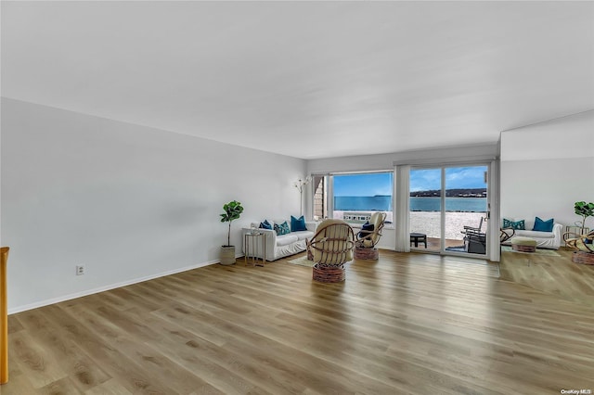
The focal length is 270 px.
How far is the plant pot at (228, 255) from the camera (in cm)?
550.0
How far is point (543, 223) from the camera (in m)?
4.047
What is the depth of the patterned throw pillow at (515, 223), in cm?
459.8
